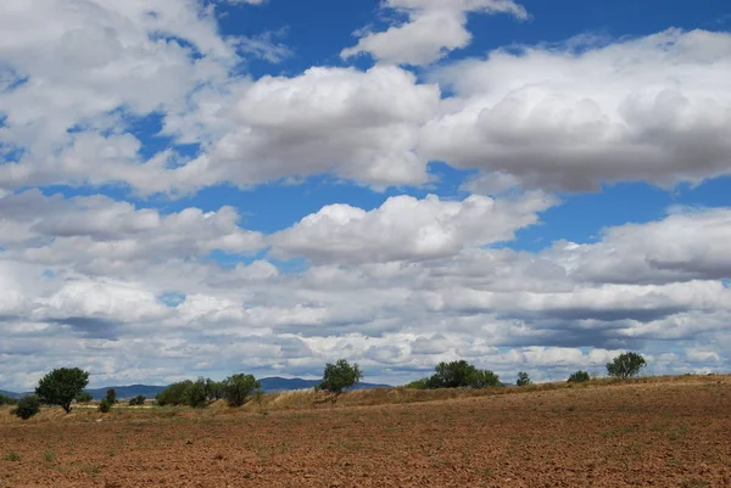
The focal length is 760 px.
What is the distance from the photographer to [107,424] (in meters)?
63.2

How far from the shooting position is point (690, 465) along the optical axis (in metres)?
26.6

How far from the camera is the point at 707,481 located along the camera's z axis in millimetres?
22891

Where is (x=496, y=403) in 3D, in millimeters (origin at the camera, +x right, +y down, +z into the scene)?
(11522, 14041, 67250)

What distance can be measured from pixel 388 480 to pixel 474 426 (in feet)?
74.5

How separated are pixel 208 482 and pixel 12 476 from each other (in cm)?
909

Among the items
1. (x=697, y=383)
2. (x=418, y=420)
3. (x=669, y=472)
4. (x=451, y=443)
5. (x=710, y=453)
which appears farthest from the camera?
(x=697, y=383)

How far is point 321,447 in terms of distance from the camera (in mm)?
37469

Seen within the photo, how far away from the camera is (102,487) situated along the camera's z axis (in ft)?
84.4

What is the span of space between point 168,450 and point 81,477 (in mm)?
9524

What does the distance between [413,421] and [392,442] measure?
14.4 meters

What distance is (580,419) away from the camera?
48.7 metres

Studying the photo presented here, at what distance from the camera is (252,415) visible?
69.4 m

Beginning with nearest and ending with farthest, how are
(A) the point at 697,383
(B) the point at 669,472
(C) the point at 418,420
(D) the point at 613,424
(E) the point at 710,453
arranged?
(B) the point at 669,472 < (E) the point at 710,453 < (D) the point at 613,424 < (C) the point at 418,420 < (A) the point at 697,383

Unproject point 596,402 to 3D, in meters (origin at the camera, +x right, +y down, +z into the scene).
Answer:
(18.66, 12.80, 61.78)

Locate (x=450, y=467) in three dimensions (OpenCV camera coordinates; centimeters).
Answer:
(313, 828, 2823)

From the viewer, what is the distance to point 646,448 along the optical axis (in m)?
32.2

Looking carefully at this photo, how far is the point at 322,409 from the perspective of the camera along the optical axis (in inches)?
3034

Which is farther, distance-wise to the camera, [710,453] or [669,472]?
[710,453]

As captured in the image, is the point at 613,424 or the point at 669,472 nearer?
the point at 669,472

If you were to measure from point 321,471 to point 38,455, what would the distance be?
1775 cm

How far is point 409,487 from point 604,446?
13680 millimetres

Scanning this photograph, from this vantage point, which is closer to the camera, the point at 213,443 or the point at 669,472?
the point at 669,472
